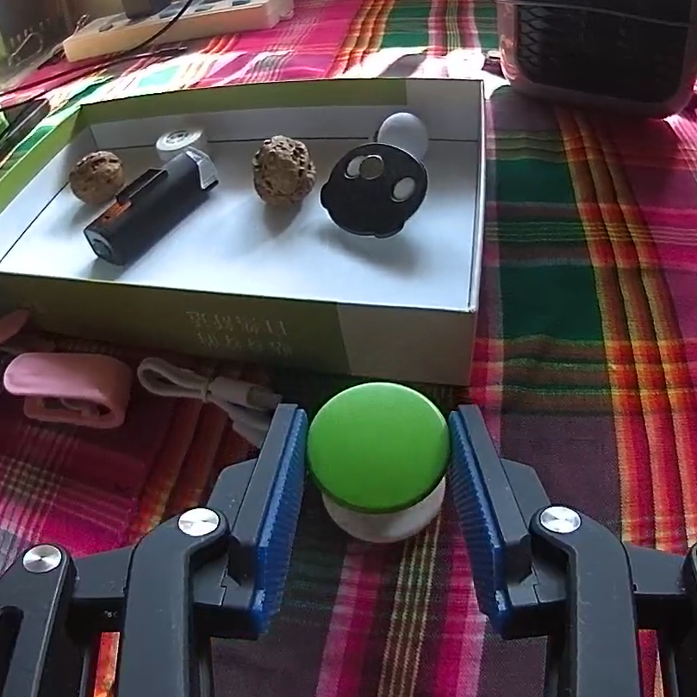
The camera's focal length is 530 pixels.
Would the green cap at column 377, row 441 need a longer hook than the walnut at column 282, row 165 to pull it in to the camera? No
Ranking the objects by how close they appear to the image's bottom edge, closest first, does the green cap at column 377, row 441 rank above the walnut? Yes
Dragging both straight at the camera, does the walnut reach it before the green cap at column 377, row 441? No
